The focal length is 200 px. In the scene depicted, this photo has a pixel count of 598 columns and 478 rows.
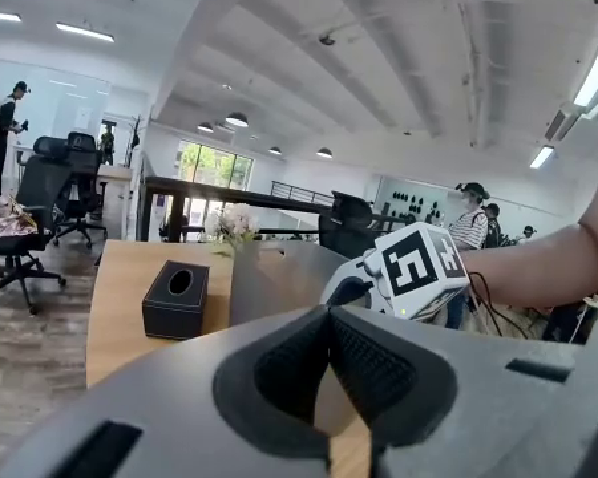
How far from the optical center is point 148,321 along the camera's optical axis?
1.209 feet

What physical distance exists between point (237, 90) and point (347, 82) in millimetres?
3136

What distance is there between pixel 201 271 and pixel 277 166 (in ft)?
22.87

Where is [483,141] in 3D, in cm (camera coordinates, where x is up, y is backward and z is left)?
(226.7, -332.5, -446.0)

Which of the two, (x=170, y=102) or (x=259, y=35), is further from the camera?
(x=170, y=102)

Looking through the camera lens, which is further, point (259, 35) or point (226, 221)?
point (259, 35)

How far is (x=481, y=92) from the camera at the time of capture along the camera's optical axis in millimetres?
1846

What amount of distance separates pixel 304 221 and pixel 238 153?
11.200 feet

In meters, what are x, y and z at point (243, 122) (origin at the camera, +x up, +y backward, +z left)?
(2.454, -3.832, 1.239)

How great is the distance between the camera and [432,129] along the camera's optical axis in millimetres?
4038

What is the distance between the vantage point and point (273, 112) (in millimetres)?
5766

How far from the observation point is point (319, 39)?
1612 millimetres

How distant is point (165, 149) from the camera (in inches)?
233.11

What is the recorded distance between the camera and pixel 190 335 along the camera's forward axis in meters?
0.41

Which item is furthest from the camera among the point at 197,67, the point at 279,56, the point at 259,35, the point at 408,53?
the point at 197,67

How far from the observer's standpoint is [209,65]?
11.954 ft

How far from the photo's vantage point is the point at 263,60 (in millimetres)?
3375

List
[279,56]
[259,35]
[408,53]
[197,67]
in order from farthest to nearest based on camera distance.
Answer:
[197,67] → [279,56] → [259,35] → [408,53]

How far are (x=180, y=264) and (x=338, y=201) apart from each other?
87.9cm

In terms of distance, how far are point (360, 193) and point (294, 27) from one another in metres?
4.57

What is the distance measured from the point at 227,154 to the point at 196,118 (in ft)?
5.73

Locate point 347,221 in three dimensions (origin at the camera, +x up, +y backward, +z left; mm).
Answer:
(100, -1110, -274)

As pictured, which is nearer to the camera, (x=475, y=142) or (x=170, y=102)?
(x=475, y=142)
